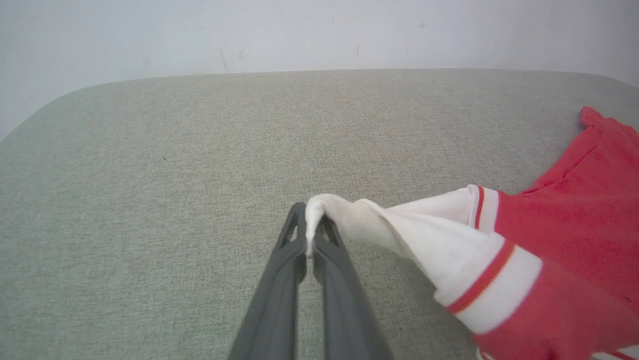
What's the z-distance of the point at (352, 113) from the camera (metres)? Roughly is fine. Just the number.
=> 0.26
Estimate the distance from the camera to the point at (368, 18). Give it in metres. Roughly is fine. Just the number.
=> 0.47
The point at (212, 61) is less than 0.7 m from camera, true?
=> Yes.
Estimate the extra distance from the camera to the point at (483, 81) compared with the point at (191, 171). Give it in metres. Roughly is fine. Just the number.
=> 0.12
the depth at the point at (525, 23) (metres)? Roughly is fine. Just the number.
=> 0.51
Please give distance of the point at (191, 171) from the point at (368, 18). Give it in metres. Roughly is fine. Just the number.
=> 0.46
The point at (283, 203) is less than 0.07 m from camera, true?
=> No.
